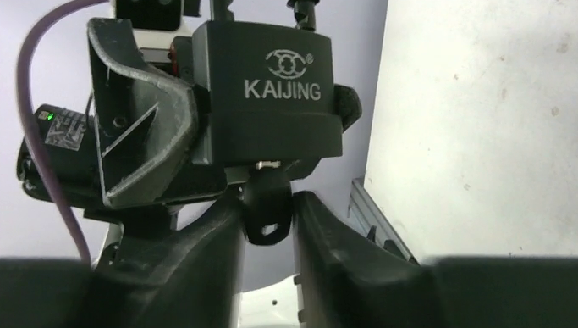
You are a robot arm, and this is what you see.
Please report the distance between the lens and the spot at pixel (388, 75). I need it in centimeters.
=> It's about 58.9 cm away.
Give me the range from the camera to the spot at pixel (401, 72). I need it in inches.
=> 21.4 in, roughly.
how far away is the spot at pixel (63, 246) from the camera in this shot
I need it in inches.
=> I'd say 28.1 in.
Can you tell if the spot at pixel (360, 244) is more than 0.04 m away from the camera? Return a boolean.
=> True
